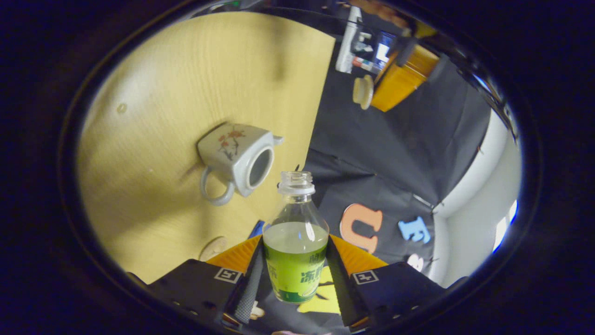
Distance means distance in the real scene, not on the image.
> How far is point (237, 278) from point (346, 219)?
approximately 749 mm
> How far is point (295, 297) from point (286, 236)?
approximately 97 mm
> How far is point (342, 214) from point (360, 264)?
approximately 703 mm
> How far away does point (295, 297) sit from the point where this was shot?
approximately 121 mm
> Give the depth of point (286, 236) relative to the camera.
approximately 109 mm
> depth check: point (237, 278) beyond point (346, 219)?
no
